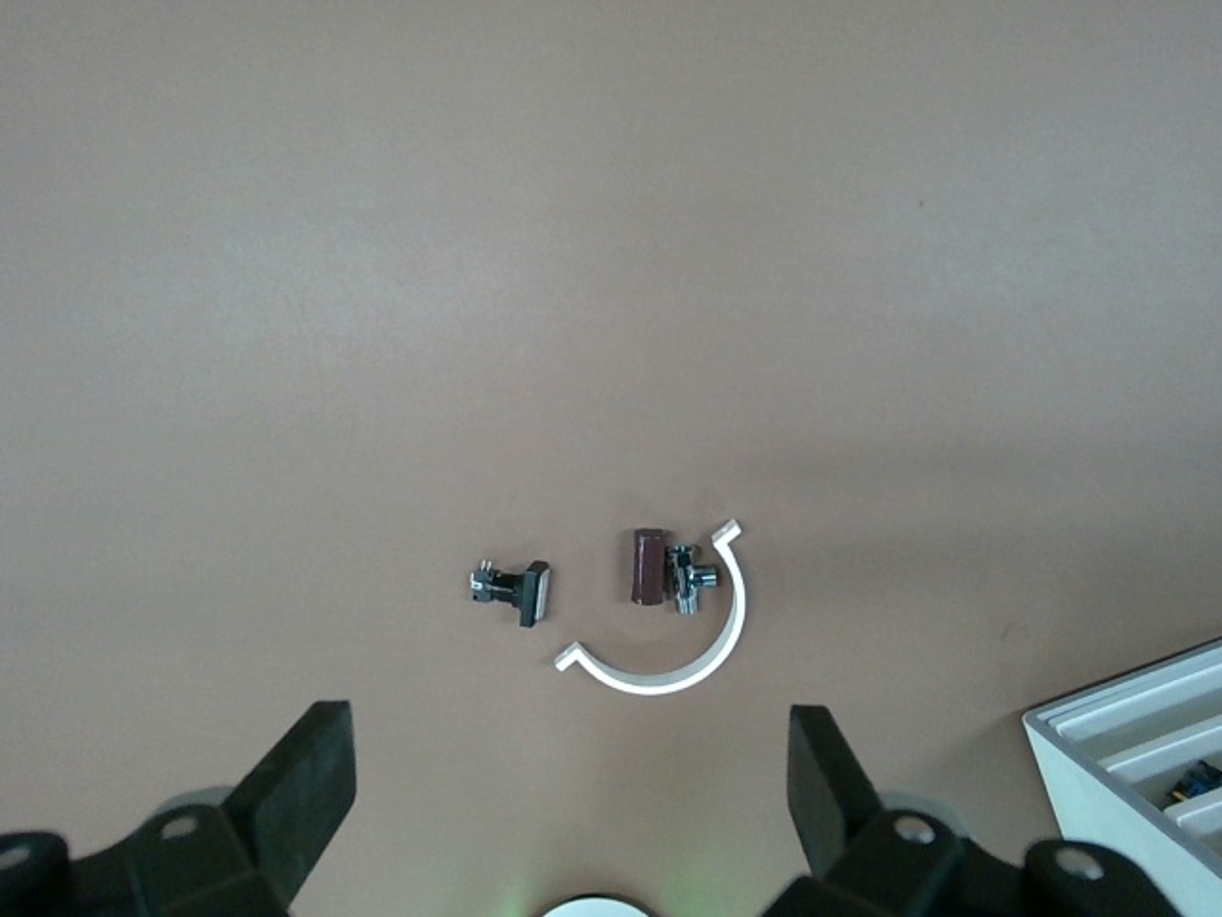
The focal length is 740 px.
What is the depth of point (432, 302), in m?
0.61
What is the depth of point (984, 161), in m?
0.60
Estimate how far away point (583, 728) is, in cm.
66.8
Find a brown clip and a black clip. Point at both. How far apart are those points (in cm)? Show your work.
Brown clip: pixel (652, 566), depth: about 62.5 cm
Black clip: pixel (520, 587), depth: about 62.5 cm
Gap across the image: about 11.3 cm
Depth gap = 62.5 - 62.5 = 0.0 cm
Total distance = sqrt(gap across the image^2 + depth gap^2) = sqrt(11.3^2 + 0.0^2) = 11.3 cm
